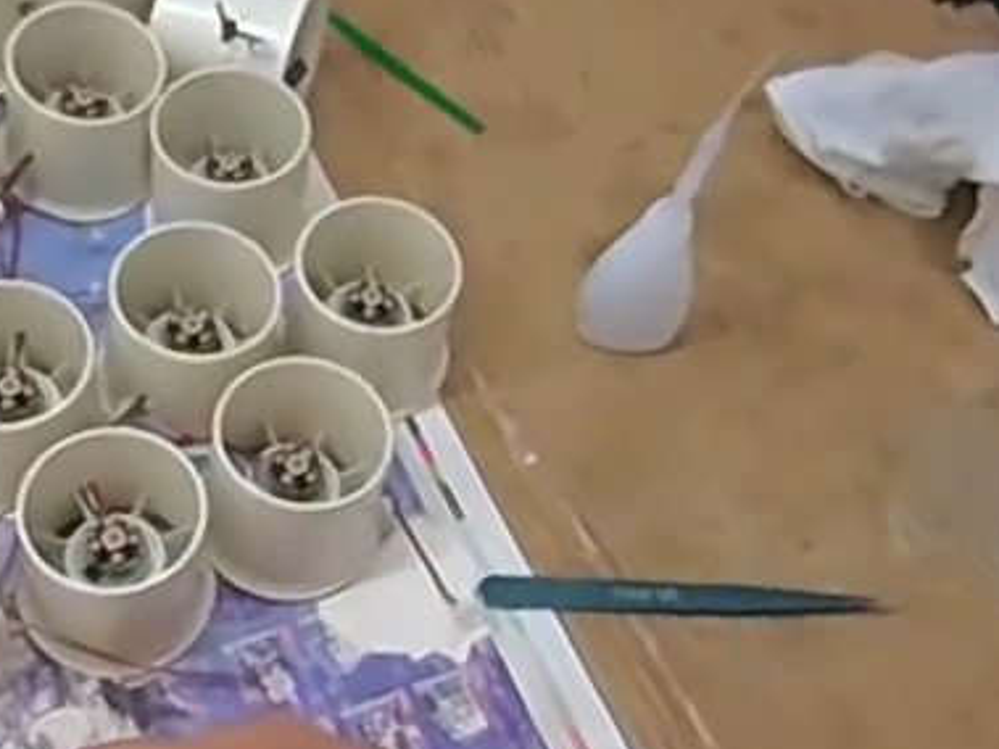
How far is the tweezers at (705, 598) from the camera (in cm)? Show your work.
Opposite edges: (476, 591), (882, 606)
True size across the line of sight ~ 12.4 cm
Size in the image = sqrt((882 - 476)**2 + (606 - 591)**2) = 406 px
Focal length ~ 1500 px
Depth = focal length * true size / size in the image = 1500 * 12.4 / 406 = 45.8 cm
